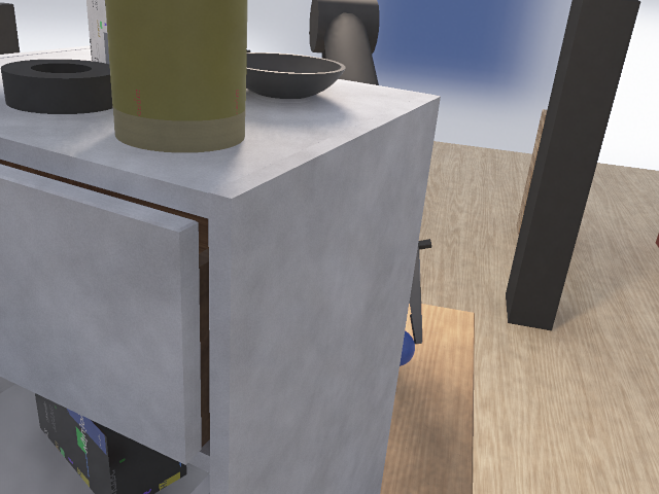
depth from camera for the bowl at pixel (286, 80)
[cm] About 38.7 centimeters
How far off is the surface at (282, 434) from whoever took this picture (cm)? About 34.7 centimeters
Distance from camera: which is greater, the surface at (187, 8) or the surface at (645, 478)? The surface at (645, 478)
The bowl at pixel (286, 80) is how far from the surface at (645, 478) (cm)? About 184.5 centimeters
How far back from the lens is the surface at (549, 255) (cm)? About 235.1 centimeters
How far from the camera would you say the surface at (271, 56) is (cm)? About 45.3 centimeters
